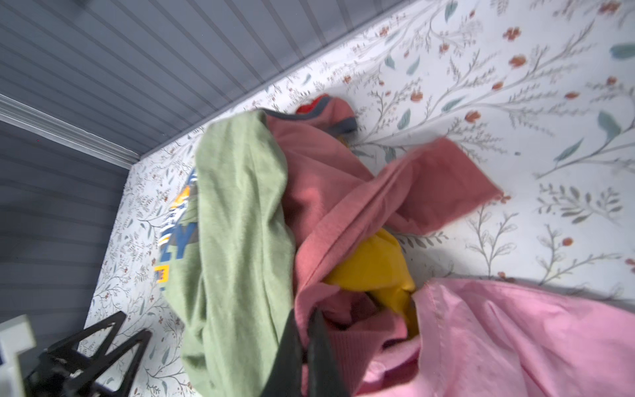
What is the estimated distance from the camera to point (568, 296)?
182mm

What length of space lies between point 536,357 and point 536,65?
272mm

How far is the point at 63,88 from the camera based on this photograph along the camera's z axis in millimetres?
547

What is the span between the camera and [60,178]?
2.138 feet

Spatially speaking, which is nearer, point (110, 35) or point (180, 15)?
point (180, 15)

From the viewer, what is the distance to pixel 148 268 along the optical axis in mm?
528

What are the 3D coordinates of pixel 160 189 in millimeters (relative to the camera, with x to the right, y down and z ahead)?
(-401, -8, 618)

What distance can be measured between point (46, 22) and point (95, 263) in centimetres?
58.9

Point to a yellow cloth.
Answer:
(374, 268)

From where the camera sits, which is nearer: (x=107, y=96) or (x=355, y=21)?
(x=355, y=21)

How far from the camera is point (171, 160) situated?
63.3 cm

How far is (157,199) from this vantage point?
0.609 metres

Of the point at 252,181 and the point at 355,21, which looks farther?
the point at 355,21

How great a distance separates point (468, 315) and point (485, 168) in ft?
0.484

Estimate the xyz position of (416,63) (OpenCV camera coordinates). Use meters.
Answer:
(0.162, -0.176, 0.324)

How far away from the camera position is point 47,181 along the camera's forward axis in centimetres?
62.9

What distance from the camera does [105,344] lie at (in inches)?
13.05

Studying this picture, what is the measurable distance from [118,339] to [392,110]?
71.0 cm
